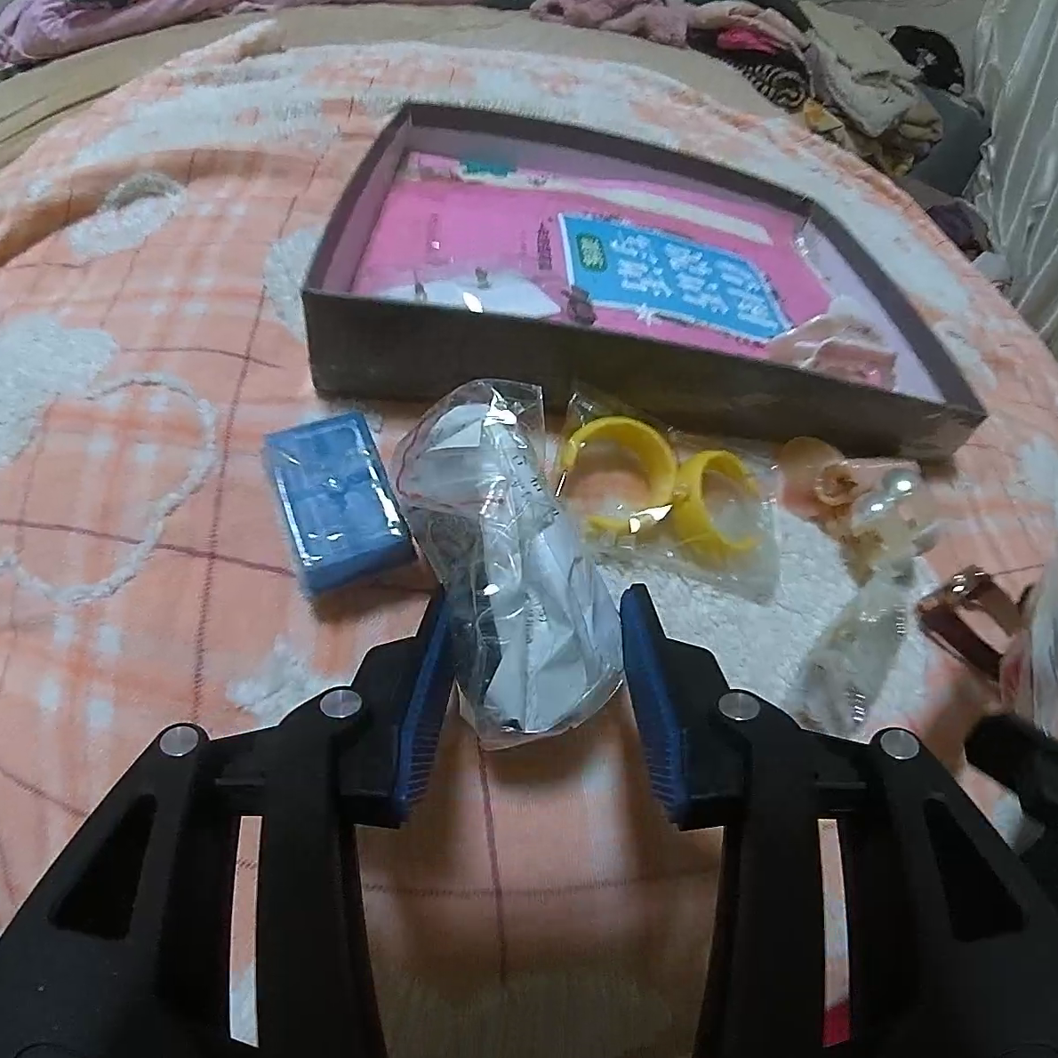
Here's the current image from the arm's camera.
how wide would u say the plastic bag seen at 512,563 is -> 1.2 in.
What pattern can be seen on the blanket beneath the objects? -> The blanket has a plaid pattern of lines with fluffy white patches and a heart-shaped outline.
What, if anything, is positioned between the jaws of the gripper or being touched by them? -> A clear plastic packet with whitish contents
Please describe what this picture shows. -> A black two-jawed gripper reaches toward small plastic-wrapped items laid out on a peach and white blanket, in front of a shallow open box containing pink and blue items.
